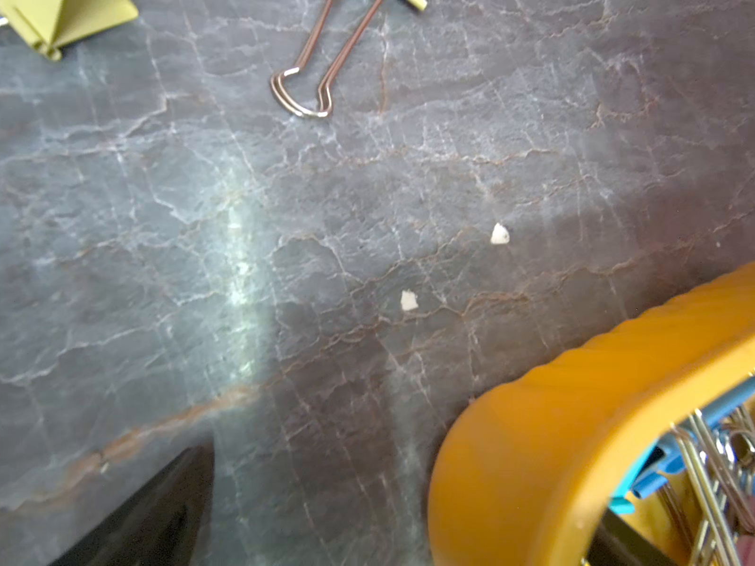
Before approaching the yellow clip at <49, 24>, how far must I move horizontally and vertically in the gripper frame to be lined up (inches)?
Move the gripper 3.6 in to the left and 4.3 in up.

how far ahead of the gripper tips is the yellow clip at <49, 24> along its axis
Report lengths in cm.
About 5.4 cm along the axis.

